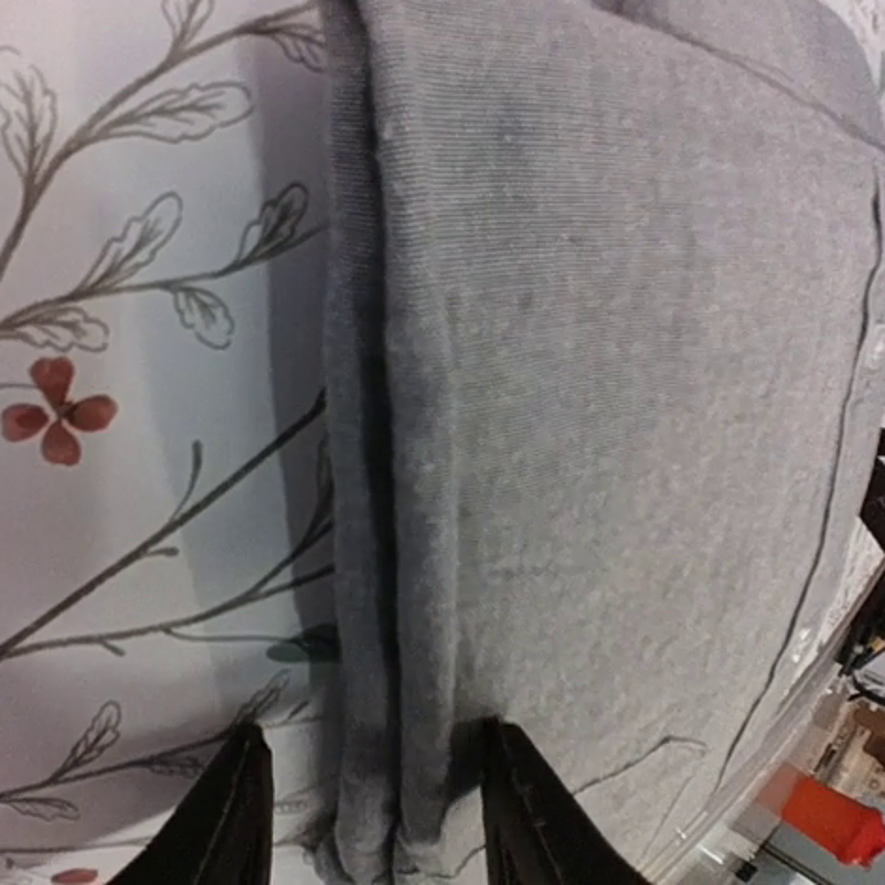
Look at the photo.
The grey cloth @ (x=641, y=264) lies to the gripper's right.
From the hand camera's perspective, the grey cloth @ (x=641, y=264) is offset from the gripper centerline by 71 millimeters up.
